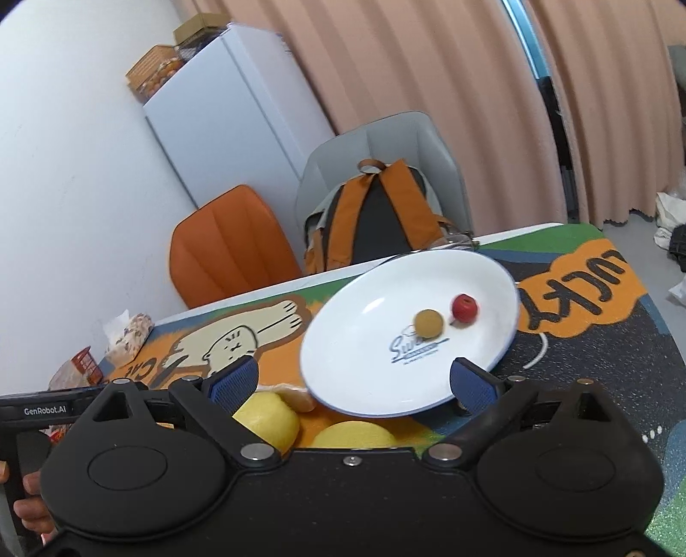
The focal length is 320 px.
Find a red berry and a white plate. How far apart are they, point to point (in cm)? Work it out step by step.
Red berry: at (465, 308), depth ≈ 27.3 cm
White plate: at (365, 364), depth ≈ 29.9 cm
Difference in the image plane ≈ 10.4 cm
Depth difference = 29.9 - 27.3 = 2.6 cm
Total distance = sqrt(difference in the image plane^2 + depth difference^2) = sqrt(10.4^2 + 2.6^2) = 10.7 cm
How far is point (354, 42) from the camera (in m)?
1.098
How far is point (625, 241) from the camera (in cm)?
112.3
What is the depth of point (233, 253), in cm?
113.0
